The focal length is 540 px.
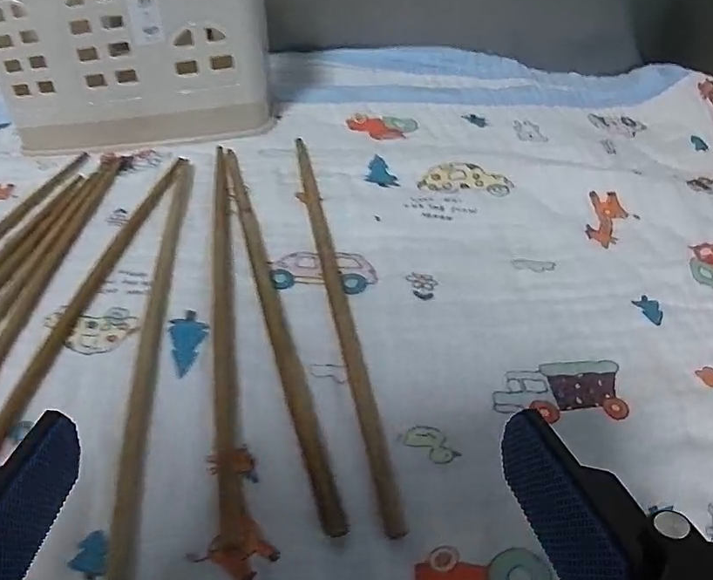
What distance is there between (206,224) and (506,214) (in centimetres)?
16.0

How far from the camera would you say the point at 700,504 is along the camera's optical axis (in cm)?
16.4

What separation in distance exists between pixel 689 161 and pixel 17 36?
0.462 meters

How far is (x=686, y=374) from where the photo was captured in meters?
0.205

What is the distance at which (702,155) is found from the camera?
329 mm

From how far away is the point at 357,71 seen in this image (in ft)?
1.300

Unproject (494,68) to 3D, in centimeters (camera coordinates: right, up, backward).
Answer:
(11.9, 18.1, -41.1)

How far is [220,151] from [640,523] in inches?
11.75

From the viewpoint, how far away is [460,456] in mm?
185

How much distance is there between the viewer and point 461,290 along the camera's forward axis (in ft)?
0.788

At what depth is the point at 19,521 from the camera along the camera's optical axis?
7.4cm

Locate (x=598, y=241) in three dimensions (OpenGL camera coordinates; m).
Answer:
(0.129, 0.024, -0.264)

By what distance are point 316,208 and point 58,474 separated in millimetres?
205

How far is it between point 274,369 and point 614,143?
0.921 ft

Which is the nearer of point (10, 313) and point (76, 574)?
point (76, 574)

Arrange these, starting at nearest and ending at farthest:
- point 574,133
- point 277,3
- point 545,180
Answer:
point 545,180 → point 574,133 → point 277,3

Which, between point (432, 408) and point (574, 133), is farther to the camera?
point (574, 133)

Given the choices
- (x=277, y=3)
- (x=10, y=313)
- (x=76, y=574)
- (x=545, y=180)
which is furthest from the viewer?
(x=277, y=3)

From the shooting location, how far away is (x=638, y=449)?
0.599ft

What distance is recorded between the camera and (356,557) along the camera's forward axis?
0.522 feet

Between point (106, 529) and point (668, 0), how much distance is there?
551 millimetres

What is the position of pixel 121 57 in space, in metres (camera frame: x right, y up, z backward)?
(-0.141, 0.143, -0.284)

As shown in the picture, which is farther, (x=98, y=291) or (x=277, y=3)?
(x=277, y=3)
